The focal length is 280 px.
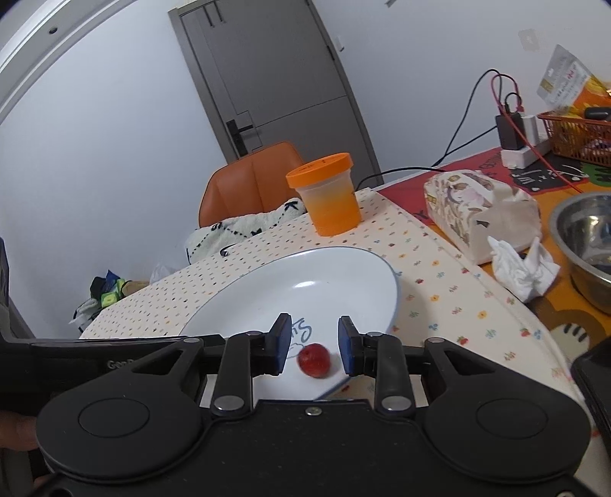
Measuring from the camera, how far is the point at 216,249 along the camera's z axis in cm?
90.1

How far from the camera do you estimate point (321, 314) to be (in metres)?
0.253

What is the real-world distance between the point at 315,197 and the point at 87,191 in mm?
1912

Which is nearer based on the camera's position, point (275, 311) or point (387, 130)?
point (275, 311)

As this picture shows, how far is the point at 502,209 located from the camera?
21.1cm

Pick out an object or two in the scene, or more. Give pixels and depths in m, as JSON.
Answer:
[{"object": "red fruit", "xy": [314, 360], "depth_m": 0.187}]

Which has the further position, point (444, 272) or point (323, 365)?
point (444, 272)

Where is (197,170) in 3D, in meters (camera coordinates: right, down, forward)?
(-0.708, -0.503, 1.600)

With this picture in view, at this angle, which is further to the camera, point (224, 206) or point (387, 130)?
point (387, 130)

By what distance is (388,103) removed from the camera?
1.231 m

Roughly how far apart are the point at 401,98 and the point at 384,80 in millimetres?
149

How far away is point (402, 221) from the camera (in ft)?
1.199

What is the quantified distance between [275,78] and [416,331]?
1710 millimetres

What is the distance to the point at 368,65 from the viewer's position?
120.1 cm

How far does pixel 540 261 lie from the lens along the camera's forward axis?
6.95 inches

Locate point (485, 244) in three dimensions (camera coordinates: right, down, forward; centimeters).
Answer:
(15.2, -0.7, 22.1)

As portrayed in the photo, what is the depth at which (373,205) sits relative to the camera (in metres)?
0.464

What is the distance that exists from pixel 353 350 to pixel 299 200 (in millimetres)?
786
